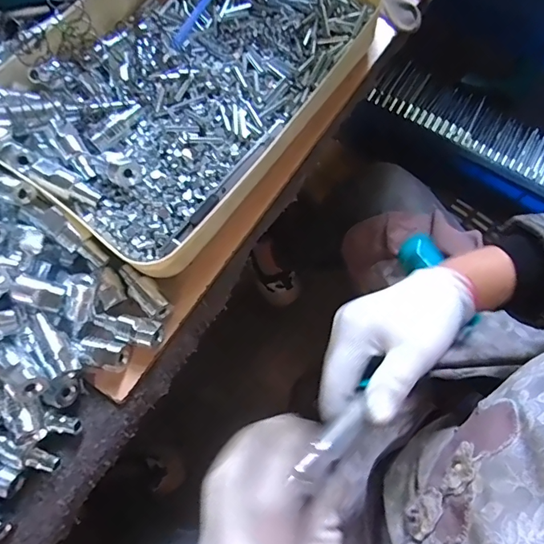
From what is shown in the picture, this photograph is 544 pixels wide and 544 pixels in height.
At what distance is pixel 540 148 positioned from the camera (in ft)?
2.188

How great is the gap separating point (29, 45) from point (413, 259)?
0.384 m

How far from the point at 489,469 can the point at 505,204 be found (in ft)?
1.737

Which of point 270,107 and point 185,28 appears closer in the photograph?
point 270,107

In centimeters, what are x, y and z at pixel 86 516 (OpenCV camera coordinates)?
(-26.4, 35.6, 66.4)

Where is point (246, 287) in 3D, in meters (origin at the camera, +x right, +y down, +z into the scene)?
(-0.046, 0.034, 0.921)

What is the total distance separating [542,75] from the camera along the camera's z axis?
70.5cm

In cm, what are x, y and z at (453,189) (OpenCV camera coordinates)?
(30.3, -13.7, 71.0)

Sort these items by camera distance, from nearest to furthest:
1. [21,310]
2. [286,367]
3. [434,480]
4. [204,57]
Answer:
[434,480], [21,310], [204,57], [286,367]

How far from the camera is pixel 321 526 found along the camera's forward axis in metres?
0.228

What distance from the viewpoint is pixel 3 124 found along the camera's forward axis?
0.373 m

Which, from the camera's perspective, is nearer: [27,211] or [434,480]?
[434,480]

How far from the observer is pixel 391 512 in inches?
13.75

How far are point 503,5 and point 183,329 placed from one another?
69.7cm

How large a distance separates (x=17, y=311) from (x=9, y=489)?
0.409 feet

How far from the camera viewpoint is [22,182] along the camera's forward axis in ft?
1.160

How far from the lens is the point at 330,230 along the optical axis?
1.094m

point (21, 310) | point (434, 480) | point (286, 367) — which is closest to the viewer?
point (434, 480)

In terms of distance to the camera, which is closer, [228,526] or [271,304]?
[228,526]

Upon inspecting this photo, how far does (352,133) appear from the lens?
2.455ft

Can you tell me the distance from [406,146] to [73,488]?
60.2 cm

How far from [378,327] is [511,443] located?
10.4 centimetres

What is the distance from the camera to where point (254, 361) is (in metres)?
0.912
